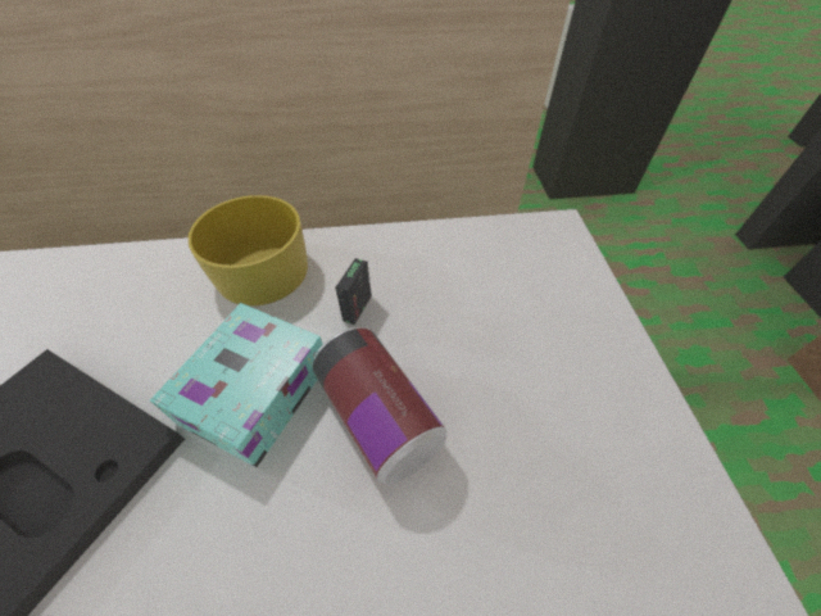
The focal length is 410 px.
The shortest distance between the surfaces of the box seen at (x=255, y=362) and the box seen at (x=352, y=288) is 5.1 cm.
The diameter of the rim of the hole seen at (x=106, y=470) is 1.8 cm.
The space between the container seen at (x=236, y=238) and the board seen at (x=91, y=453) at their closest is 13.5 cm.
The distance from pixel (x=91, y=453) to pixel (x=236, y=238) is 26.8 cm.
